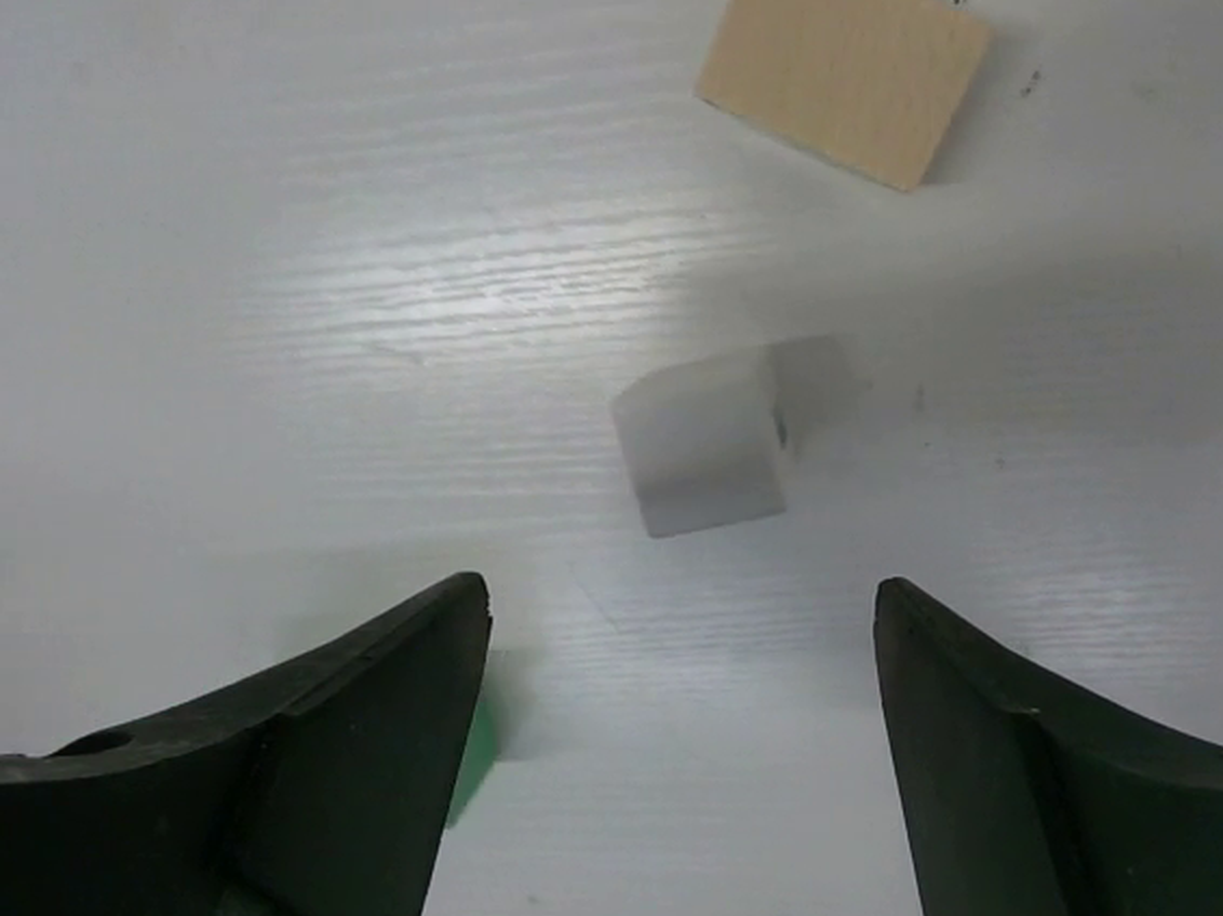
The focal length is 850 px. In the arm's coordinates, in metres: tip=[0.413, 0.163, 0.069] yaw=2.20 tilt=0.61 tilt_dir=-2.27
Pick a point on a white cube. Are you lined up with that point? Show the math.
White cube: pixel (703, 463)
Where the gripper would land, going straight down: (725, 510)
Offset right in the image ≈ -0.005 m
Offset up in the image ≈ 0.011 m
Image right, in the arm's axes = (cos(yaw), sin(yaw)) = (cos(2.20), sin(2.20)) = (-0.589, 0.808)
Image up, in the arm's axes = (-sin(yaw), cos(yaw)) = (-0.808, -0.589)
Move = offset right * image right + offset up * image up = -0.005 * (-0.589, 0.808) + 0.011 * (-0.808, -0.589) = (-0.006, -0.011) m
Goal = tip + move = (0.413, 0.163) + (-0.006, -0.011) = (0.407, 0.152) m
Distance to move = sqrt((-0.006)^2 + (-0.011)^2) = 0.013 m
Lined up (within 0.02 m)? 0.013 < 0.02, so yes
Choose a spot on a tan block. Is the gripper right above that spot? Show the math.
Tan block: pixel (848, 68)
Where the gripper would land, going straight down: (725, 510)
Offset right in the image ≈ 0.025 m
Offset up in the image ≈ 0.090 m
Image right, in the arm's axes = (cos(yaw), sin(yaw)) = (cos(2.20), sin(2.20)) = (-0.589, 0.808)
Image up, in the arm's axes = (-sin(yaw), cos(yaw)) = (-0.808, -0.589)
Move = offset right * image right + offset up * image up = 0.025 * (-0.589, 0.808) + 0.090 * (-0.808, -0.589) = (-0.087, -0.033) m
Goal = tip + move = (0.413, 0.163) + (-0.087, -0.033) = (0.326, 0.130) m
Distance to move = sqrt((-0.087)^2 + (-0.033)^2) = 0.093 m
Lined up (within 0.02 m)? 0.093 >= 0.02, so no
